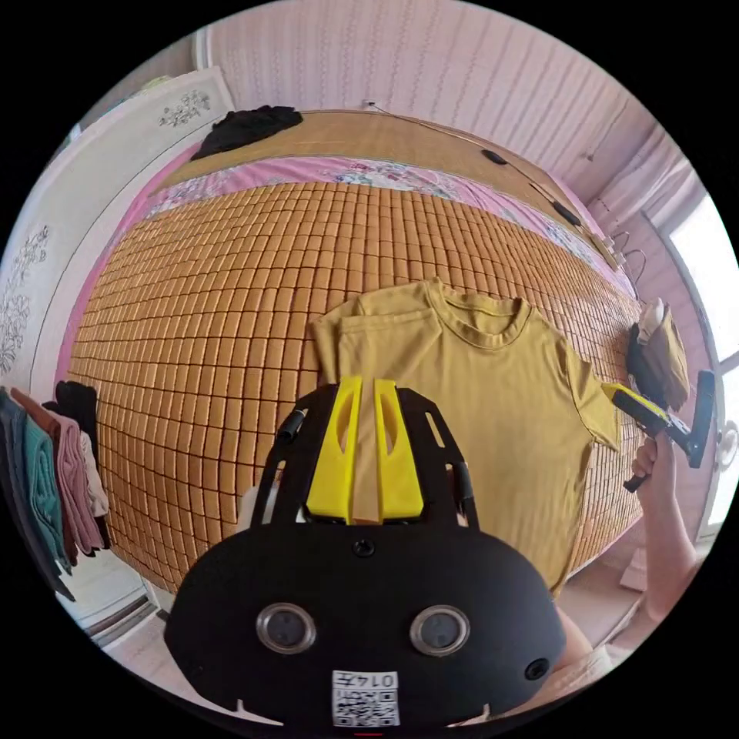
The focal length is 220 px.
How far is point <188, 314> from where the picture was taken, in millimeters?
Looks like 256 mm.
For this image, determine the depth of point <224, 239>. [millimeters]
About 296 mm from the camera.
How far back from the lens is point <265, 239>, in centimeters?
Close to 30.0 cm.
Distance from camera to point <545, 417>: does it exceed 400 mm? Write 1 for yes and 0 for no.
0
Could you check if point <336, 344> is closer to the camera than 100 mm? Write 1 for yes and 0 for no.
0
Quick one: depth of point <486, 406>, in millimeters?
The depth is 275 mm.
